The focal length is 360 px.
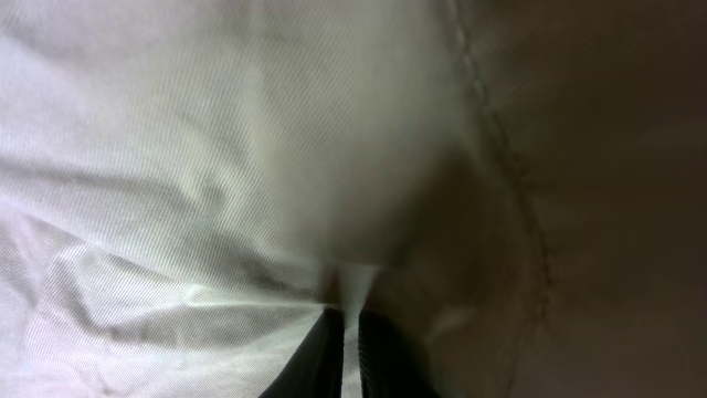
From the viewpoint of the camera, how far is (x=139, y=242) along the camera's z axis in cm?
8.7

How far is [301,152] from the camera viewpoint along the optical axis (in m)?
0.073

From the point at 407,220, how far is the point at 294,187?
25 millimetres

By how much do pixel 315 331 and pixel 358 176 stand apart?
35mm

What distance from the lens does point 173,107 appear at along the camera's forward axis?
7.2 cm

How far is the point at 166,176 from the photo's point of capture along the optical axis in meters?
0.079

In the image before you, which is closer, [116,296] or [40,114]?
[40,114]

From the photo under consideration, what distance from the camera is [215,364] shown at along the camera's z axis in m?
0.110

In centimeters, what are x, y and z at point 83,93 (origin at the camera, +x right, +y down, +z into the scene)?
(-5.7, -2.2, 7.6)

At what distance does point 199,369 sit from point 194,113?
3.29 inches

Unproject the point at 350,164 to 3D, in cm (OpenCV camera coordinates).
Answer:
(0.0, -0.7, 7.3)

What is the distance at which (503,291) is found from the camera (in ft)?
0.262

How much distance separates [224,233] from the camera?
0.084 metres

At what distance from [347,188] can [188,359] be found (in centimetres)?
7.9

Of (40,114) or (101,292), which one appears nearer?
(40,114)

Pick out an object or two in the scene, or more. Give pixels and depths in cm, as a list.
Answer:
- clothes (222, 166): 7.6 cm

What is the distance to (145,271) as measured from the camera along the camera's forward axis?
0.097 m
